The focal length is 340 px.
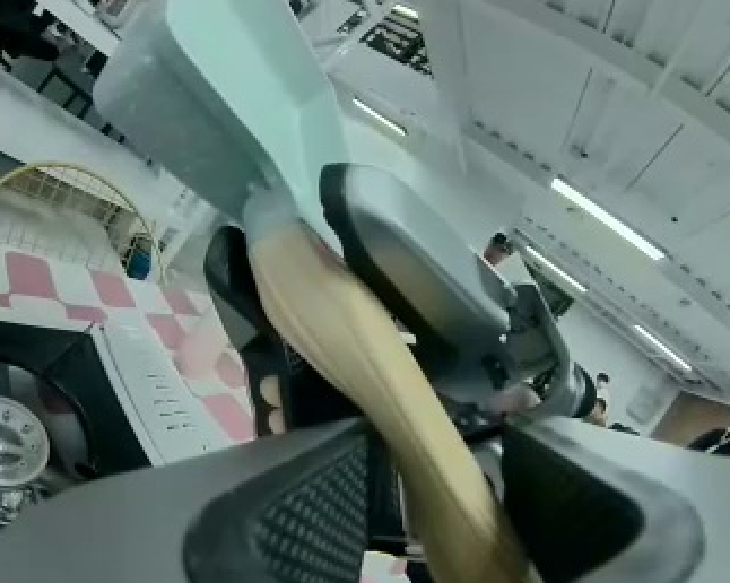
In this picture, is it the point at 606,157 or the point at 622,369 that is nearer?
the point at 606,157

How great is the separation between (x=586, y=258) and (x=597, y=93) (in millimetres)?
2866

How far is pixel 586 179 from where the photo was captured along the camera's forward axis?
9.204 ft

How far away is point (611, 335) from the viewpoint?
4.136 metres

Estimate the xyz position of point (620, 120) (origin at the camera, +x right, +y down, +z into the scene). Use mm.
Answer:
(1822, -1241, 1845)

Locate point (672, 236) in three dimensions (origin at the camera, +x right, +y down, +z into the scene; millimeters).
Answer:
(2861, -468, 2371)

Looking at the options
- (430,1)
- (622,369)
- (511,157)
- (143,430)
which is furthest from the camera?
(622,369)

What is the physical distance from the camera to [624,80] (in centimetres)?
136.3

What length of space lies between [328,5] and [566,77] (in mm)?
1751

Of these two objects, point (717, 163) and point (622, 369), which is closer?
point (717, 163)

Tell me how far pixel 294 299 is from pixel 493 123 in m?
3.937

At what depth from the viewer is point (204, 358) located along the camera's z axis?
0.488 meters

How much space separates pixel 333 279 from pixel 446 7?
2.968 m

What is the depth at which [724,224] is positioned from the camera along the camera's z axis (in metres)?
1.706

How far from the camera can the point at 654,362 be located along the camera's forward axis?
3877 millimetres

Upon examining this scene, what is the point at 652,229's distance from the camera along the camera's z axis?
2.558 m

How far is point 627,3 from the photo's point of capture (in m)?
1.076

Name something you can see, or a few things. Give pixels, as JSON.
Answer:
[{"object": "pan", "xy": [229, 73]}, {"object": "burner", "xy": [5, 444]}]
